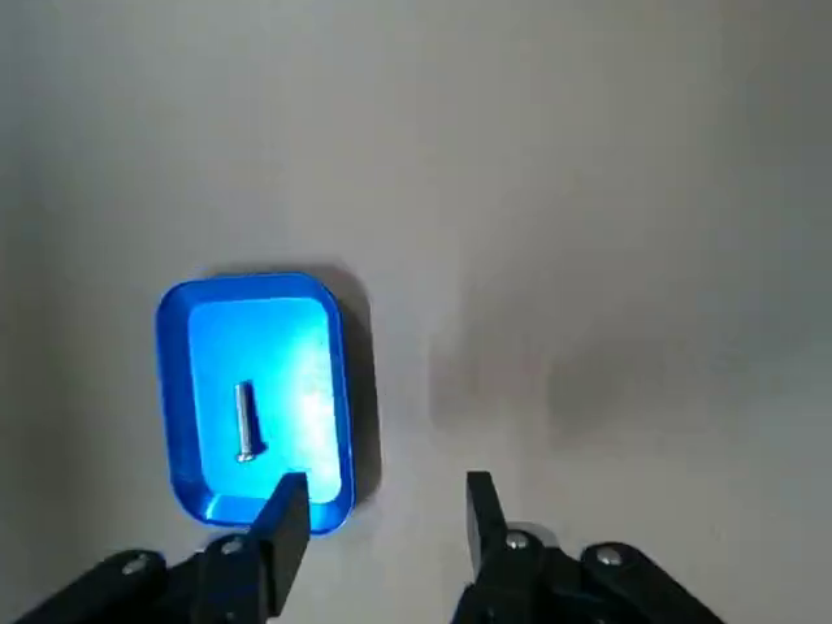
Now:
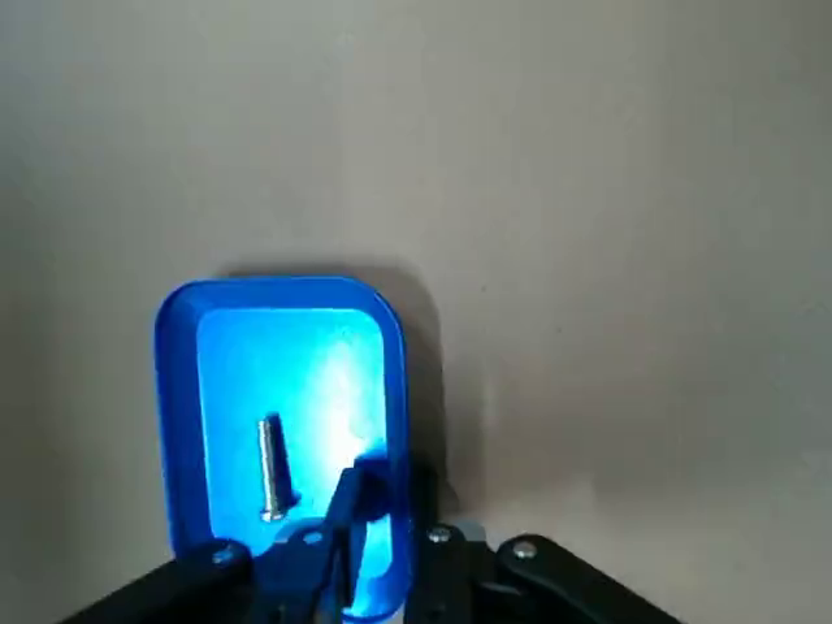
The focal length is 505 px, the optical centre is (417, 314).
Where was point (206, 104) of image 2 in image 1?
[191, 140]
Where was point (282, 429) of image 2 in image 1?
[254, 393]
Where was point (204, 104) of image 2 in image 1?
[190, 140]
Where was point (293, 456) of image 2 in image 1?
[261, 411]
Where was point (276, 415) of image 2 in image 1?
[249, 383]
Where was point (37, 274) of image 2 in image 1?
[53, 274]
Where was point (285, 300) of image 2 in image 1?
[254, 291]
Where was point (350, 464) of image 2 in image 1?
[305, 415]
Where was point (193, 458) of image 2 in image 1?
[184, 414]
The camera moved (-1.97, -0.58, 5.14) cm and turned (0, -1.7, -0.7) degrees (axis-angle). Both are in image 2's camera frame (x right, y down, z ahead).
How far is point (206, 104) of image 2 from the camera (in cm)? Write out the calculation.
Same point in image 1: (191, 140)
Lens distortion: small
With the camera's turn undone = (191, 140) rotated by (0, 1.7, 0.7) degrees = (211, 140)
Shift in y = 140 - 104 = 36 px
Pixels from centre = 140 - 314 = -174 px
Depth = (focal length * move down - pixels from centre * move ahead) / shift = (505 * (-0.58) - (-174) * 5.14) / 36 = (-292.9 - (-894.36)) / 36 = 601.46 / 36 = 16.7 cm
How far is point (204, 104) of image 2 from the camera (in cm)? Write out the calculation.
Same point in image 1: (190, 140)
Lens distortion: small
With the camera's turn undone = (190, 140) rotated by (0, 1.7, 0.7) degrees = (210, 140)
Shift in y = 140 - 104 = 36 px
Pixels from centre = 140 - 314 = -174 px
Depth = (focal length * move down - pixels from centre * move ahead) / shift = (505 * (-0.58) - (-174) * 5.14) / 36 = (-292.9 - (-894.36)) / 36 = 601.46 / 36 = 16.7 cm
